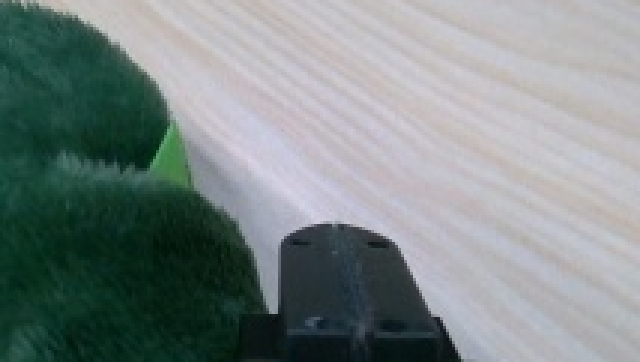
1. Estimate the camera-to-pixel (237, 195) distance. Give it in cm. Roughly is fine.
Looks like 18 centimeters.
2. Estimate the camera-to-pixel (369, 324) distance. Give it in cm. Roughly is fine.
Looks like 8 centimeters.
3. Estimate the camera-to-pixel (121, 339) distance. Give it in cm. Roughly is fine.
Looks like 9 centimeters.
